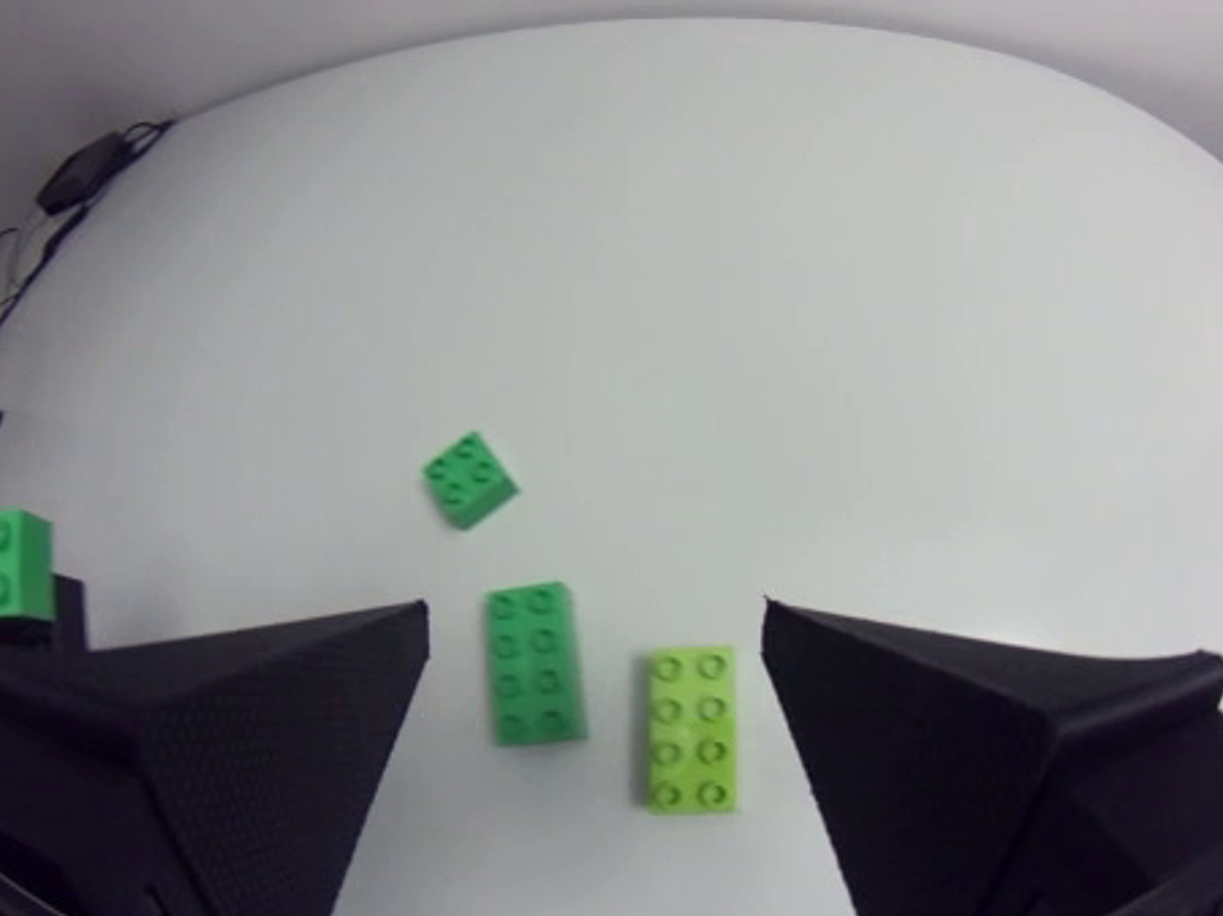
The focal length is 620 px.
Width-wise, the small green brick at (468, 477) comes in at 3.2 cm.
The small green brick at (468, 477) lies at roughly 27.0 cm from the camera.
